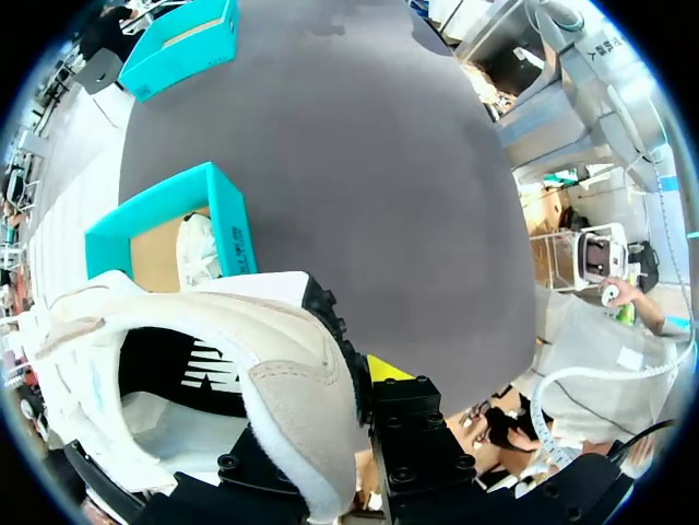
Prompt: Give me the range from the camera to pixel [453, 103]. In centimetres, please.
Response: approximately 43.4 centimetres

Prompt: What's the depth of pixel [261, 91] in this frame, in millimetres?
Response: approximately 367 millimetres

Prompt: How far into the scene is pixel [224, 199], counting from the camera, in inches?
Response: approximately 10.8 inches

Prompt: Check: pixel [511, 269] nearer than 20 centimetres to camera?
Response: no

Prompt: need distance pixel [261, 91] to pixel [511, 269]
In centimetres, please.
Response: approximately 70.6 centimetres

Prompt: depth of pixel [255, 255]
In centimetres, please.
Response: approximately 37.6 centimetres

